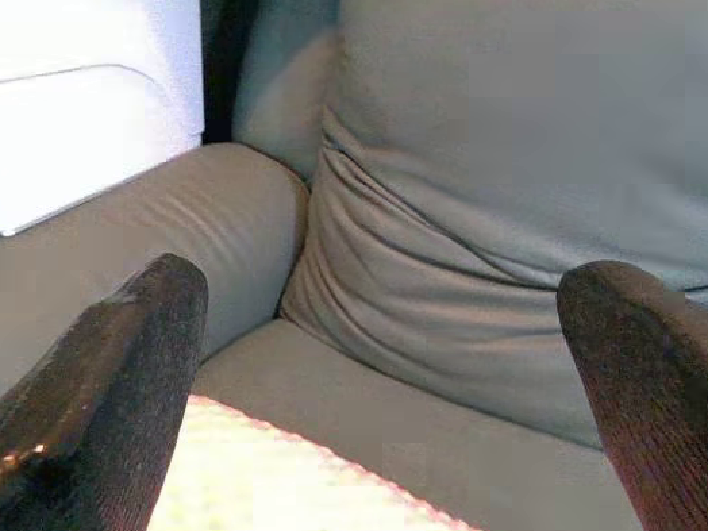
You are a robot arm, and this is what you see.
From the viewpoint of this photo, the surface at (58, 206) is 552 mm away.
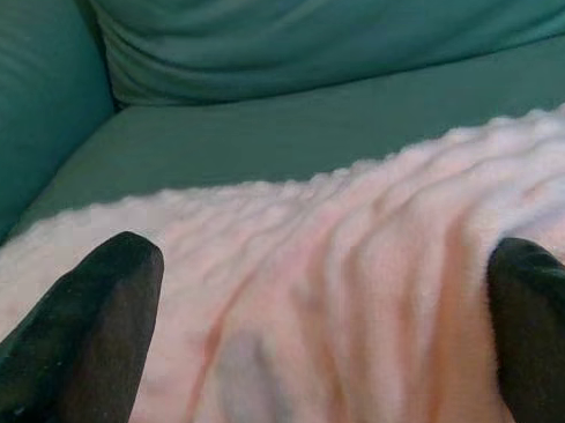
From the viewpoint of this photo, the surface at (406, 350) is 96 mm away.
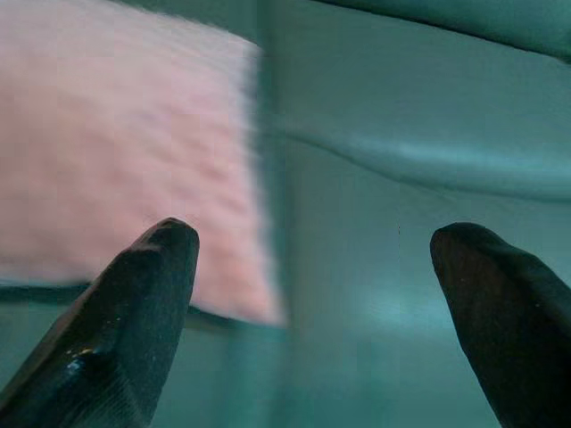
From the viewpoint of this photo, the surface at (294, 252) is 281 mm away.
